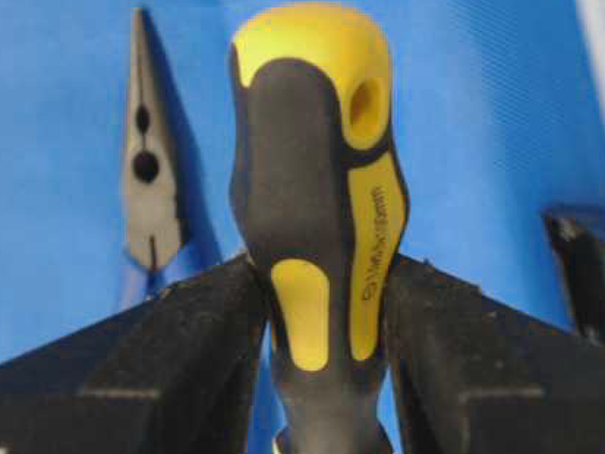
If I'm looking through this camera, how far away is the screwdriver seen at <314, 248>? No need to be exact. Tell me briefly.

I'd say 5 inches.

Which is nearer to the camera, would you say: the spot at <97, 125> or the spot at <328, 90>? Tell me briefly.

the spot at <328, 90>

Compared with the spot at <151, 30>, is the spot at <314, 201> closer to the camera?

yes

Distance from the spot at <177, 251> to the screwdriver seen at <314, 248>? No need to be exact. Tell me briefly.

About 6 inches apart.

Determine the distance from the spot at <394, 202> to the spot at <97, 125>. No need to be exact. Tell me briefly.

They're about 7 inches apart.

